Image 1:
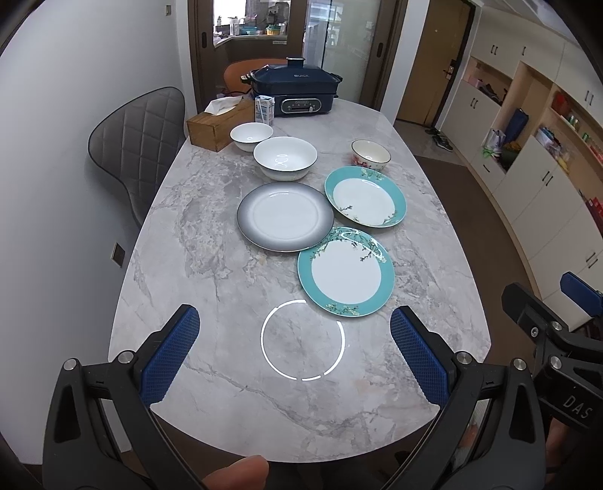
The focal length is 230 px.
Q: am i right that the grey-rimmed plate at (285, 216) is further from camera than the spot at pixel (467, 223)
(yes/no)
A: no
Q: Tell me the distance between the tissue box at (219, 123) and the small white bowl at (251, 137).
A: 10.7cm
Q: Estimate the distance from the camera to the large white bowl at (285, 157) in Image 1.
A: 62.0cm
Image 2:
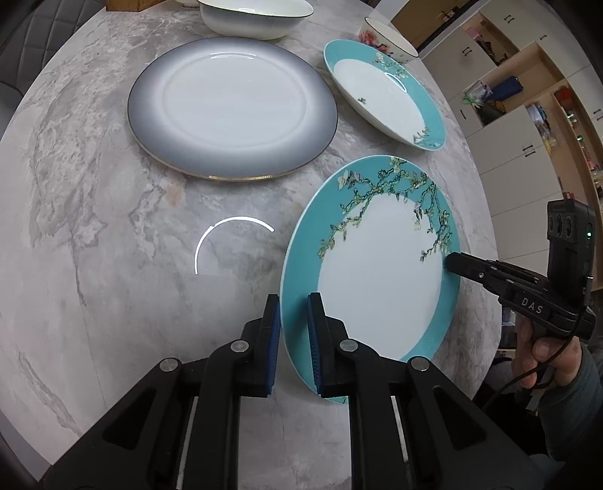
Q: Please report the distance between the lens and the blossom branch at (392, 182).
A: 16.1cm
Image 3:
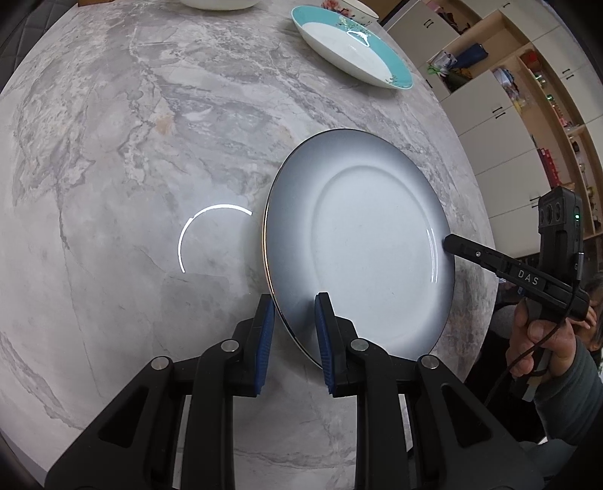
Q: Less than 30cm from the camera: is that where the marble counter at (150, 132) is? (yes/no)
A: yes
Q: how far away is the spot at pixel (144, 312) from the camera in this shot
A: 11.2cm
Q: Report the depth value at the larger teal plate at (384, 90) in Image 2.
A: 27.4cm
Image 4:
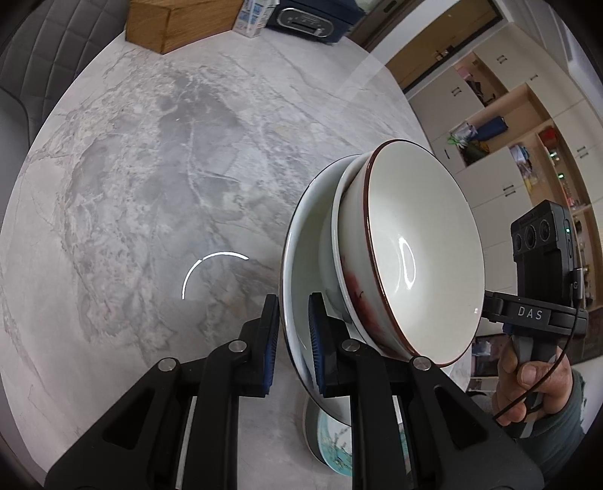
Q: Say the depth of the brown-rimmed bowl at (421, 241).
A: 13.5cm
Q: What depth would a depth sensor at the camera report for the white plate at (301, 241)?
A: 10.1cm
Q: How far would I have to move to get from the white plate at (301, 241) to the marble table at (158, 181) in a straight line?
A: 17.9cm
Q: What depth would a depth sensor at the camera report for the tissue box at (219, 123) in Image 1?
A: 57.7cm
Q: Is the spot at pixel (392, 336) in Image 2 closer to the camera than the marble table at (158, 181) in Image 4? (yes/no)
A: yes
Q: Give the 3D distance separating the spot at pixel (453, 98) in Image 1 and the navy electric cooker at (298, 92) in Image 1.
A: 305.0cm
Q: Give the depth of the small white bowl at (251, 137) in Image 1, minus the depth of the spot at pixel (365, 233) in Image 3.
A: 45.2cm
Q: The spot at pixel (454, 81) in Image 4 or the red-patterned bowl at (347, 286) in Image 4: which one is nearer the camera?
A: the red-patterned bowl at (347, 286) in Image 4
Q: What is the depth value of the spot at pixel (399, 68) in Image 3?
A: 27.5cm
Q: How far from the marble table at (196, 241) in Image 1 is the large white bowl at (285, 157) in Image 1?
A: 33.9cm
